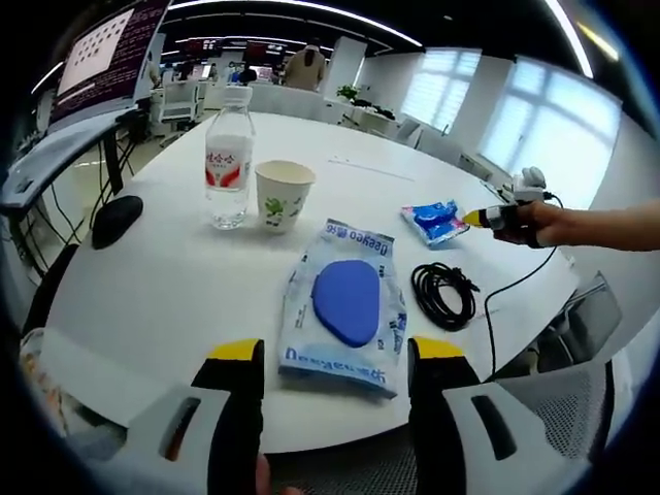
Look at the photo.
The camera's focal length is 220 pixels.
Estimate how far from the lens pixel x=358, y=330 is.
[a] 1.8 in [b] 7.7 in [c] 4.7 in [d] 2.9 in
b

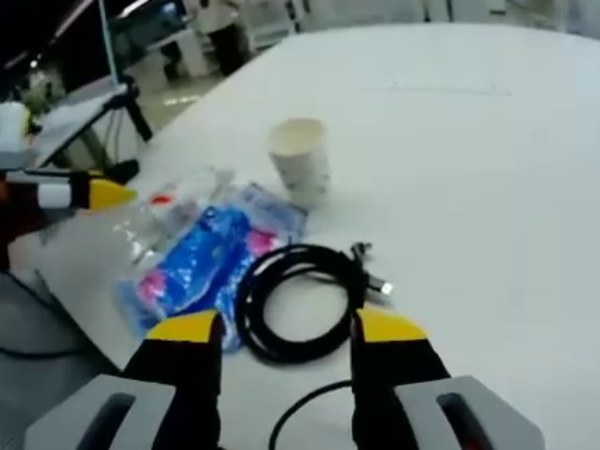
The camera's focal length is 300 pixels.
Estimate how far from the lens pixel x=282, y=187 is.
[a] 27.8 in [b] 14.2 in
b

